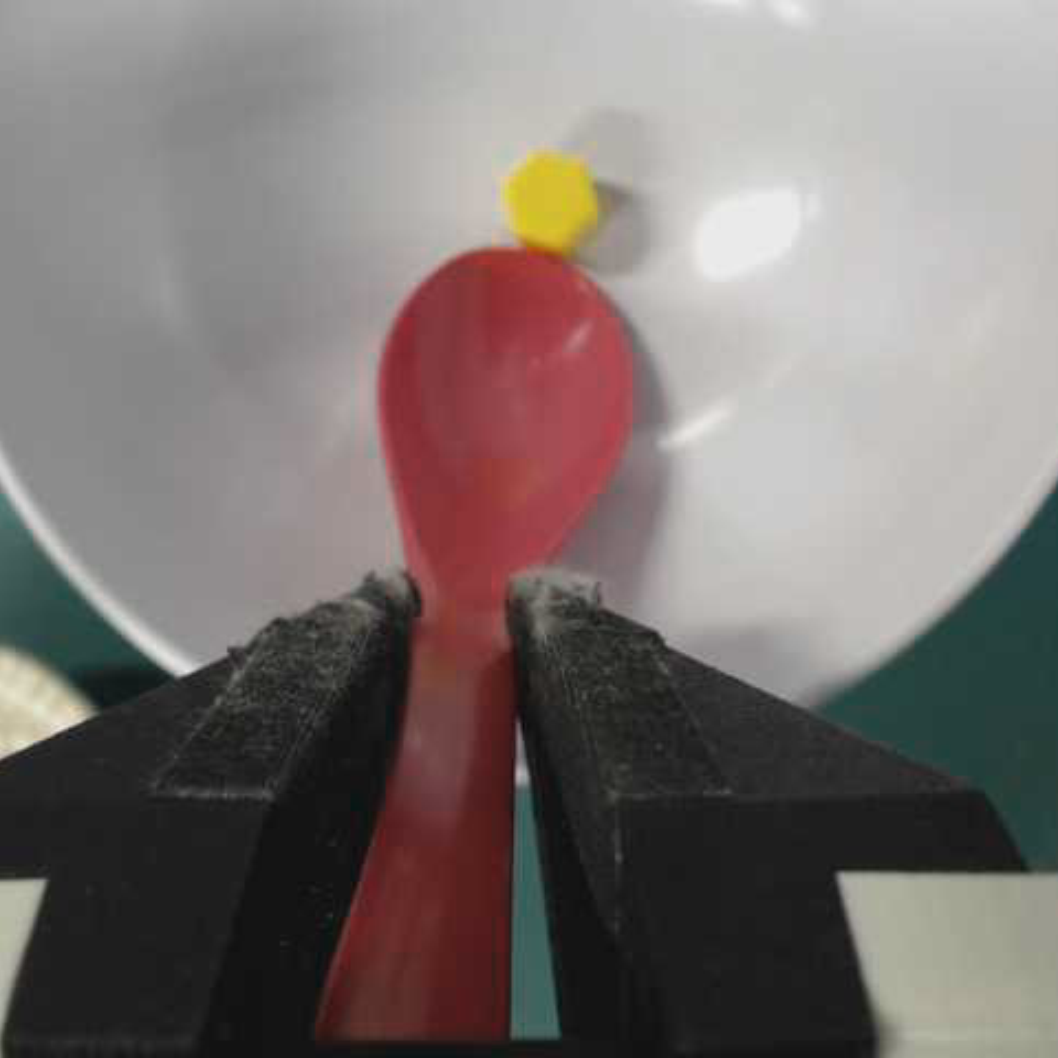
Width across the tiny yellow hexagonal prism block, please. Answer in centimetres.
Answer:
1.5 cm
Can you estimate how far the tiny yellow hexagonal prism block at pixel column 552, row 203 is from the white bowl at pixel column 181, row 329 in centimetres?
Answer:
5.8 cm
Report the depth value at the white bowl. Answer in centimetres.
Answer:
21.2 cm
